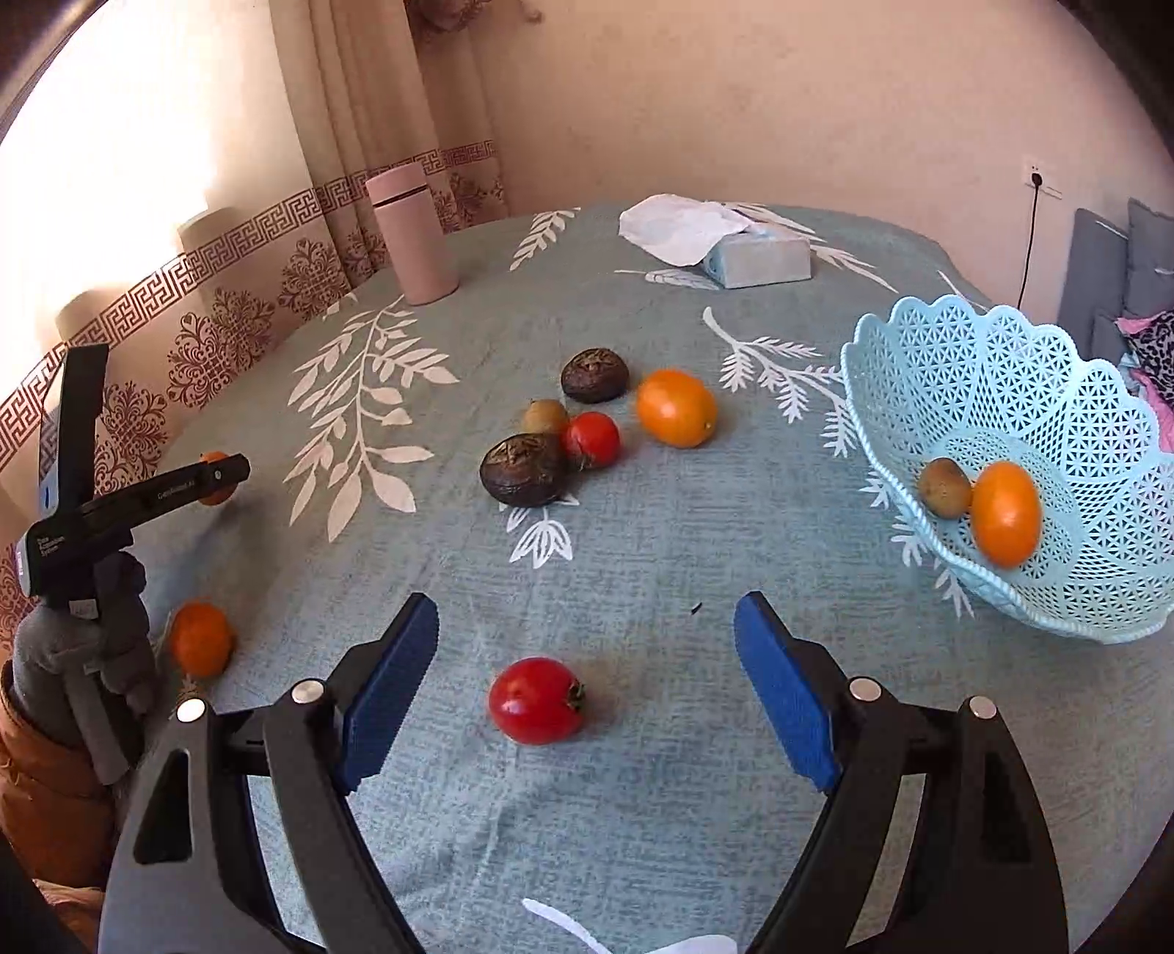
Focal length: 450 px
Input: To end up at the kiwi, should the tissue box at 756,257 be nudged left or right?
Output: left
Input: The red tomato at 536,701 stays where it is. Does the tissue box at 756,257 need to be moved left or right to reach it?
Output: left
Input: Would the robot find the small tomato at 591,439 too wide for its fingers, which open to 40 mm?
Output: no
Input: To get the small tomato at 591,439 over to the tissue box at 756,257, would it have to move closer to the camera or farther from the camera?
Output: farther
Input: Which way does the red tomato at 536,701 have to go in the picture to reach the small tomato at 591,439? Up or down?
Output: up
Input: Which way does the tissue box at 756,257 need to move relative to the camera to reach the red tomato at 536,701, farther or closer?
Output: closer
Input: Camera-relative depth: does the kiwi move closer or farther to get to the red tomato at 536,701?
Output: closer
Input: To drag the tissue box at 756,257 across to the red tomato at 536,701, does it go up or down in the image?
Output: down
